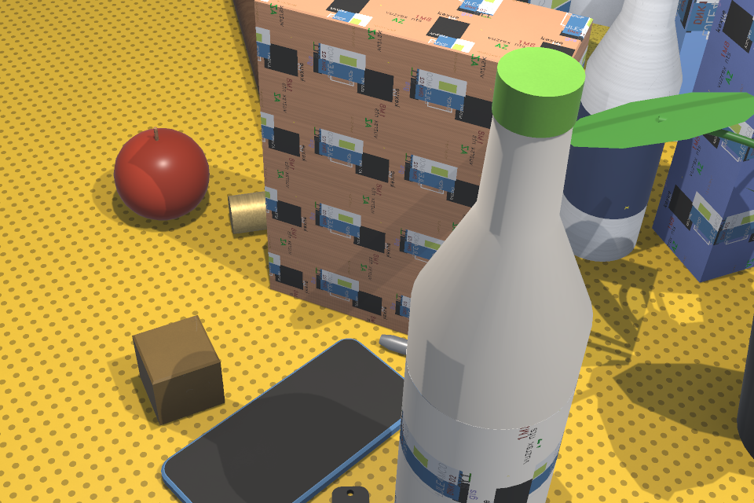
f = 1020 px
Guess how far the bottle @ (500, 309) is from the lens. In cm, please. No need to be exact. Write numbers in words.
thirty-nine centimetres
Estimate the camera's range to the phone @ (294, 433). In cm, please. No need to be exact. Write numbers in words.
fifty-nine centimetres
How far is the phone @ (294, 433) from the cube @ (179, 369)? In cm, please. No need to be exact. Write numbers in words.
eight centimetres
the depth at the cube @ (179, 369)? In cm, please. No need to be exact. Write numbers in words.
fifty-eight centimetres
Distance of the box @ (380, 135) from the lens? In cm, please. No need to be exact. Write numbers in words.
fifty-six centimetres
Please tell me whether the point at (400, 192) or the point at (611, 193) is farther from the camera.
the point at (611, 193)
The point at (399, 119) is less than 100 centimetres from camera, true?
yes
